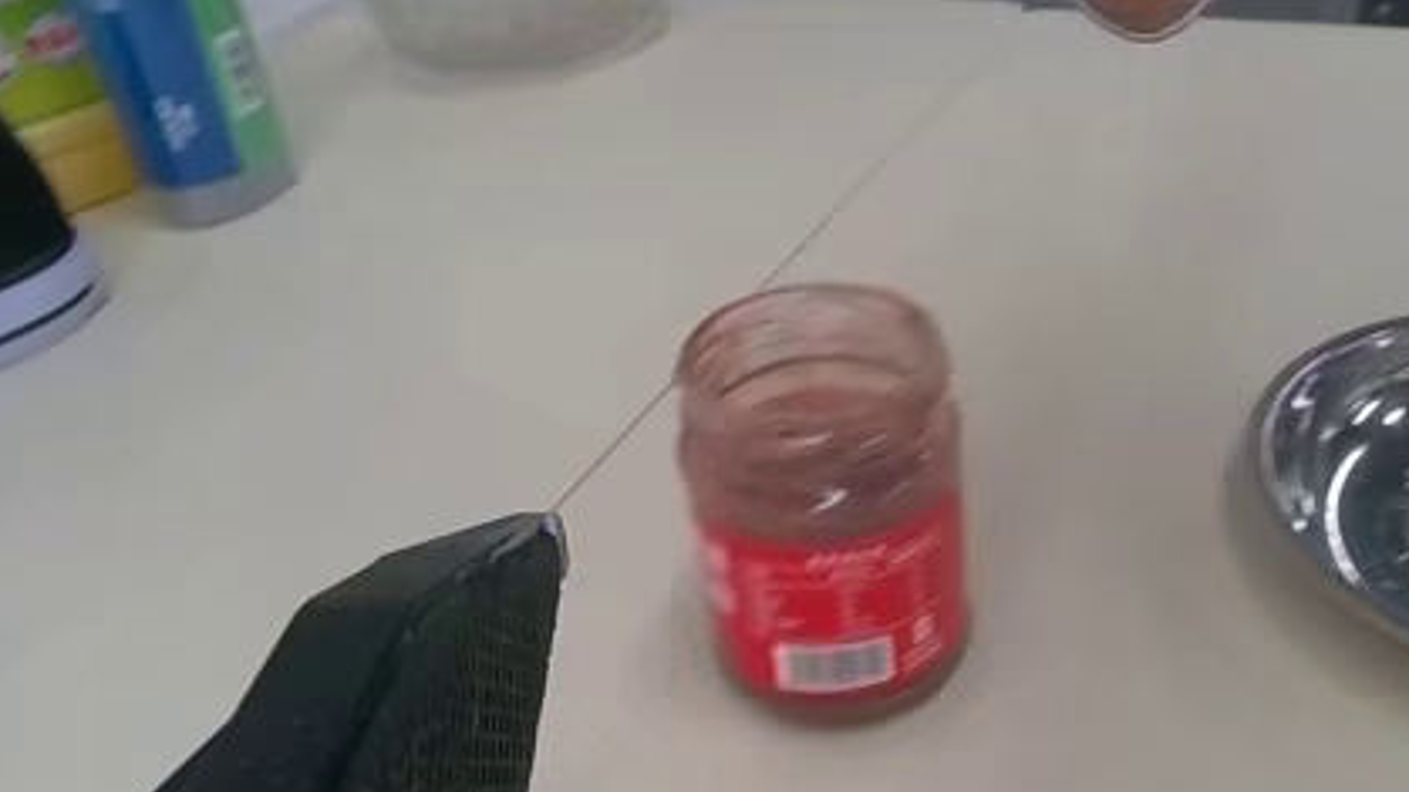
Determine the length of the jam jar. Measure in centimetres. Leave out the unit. 8.9
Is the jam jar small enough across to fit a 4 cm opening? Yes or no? no
